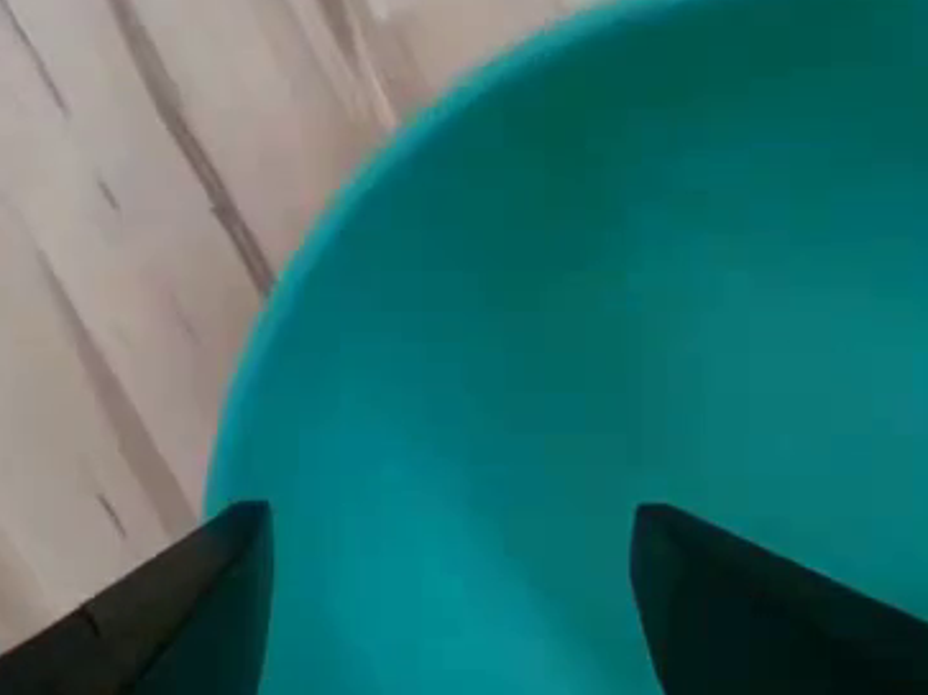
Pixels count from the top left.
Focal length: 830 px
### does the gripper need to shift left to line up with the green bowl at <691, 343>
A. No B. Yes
A

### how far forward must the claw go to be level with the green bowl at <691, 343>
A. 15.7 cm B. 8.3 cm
B

